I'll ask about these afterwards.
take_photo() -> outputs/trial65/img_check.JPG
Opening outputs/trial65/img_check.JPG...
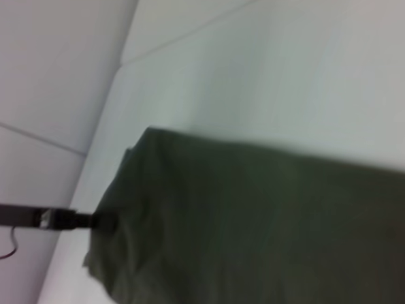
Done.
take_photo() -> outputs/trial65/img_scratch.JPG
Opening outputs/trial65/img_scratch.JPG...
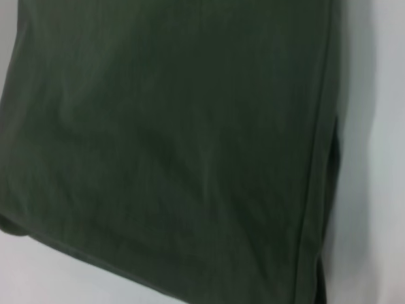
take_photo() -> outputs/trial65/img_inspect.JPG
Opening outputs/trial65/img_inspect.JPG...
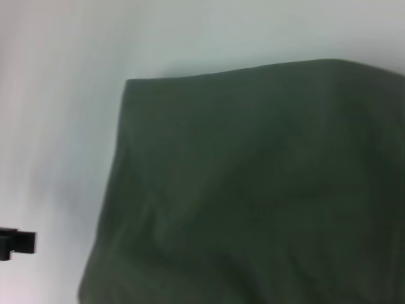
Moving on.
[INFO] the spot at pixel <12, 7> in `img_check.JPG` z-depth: 32 inches.
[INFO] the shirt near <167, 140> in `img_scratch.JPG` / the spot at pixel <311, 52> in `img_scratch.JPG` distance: 4 inches.
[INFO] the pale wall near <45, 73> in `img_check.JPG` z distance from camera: 34 inches.
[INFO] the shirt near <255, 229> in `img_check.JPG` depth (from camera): 15 inches.
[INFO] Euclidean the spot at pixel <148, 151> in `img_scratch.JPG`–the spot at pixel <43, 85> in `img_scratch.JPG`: 5 inches.
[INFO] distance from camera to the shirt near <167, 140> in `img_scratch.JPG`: 10 inches.
